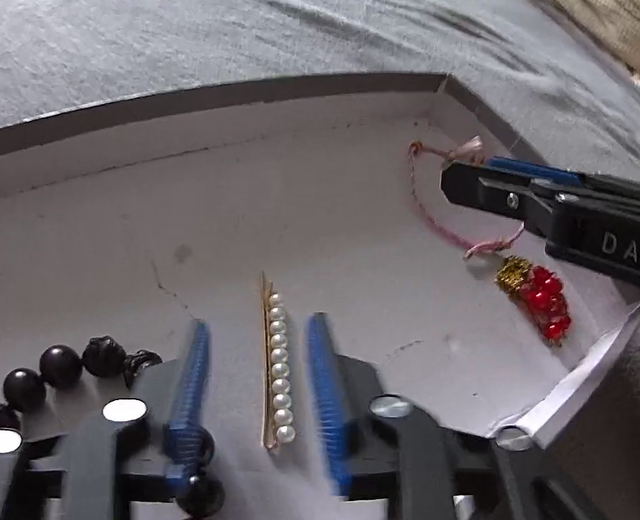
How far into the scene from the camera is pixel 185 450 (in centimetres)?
7.1

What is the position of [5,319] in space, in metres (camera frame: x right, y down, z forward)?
(-0.114, 0.024, 0.120)

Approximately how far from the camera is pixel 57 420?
4.22 inches

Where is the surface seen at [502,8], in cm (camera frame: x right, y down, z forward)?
(33.0, -41.5, 57.1)

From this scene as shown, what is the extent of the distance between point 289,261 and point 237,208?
0.113ft

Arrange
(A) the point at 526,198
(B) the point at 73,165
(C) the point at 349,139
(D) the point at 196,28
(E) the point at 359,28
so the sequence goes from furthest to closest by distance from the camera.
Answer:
(E) the point at 359,28 > (D) the point at 196,28 > (C) the point at 349,139 > (B) the point at 73,165 > (A) the point at 526,198

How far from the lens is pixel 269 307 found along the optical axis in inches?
6.12

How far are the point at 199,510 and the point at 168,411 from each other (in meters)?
0.04

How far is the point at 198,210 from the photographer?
174 mm

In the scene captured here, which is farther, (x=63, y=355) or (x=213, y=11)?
(x=213, y=11)

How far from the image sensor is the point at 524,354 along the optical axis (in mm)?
176

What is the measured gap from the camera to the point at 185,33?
26.8cm

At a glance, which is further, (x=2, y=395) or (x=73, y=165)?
(x=73, y=165)

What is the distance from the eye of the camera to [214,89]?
175 mm

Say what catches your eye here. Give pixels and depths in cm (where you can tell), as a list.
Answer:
- shallow grey tray (192, 106): 17.4 cm
- black bead bracelet (56, 370)
- pearl hair pin (278, 370): 14.0 cm

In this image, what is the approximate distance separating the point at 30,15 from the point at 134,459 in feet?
1.21

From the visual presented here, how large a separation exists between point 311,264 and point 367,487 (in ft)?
0.37

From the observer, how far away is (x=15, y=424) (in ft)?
0.31
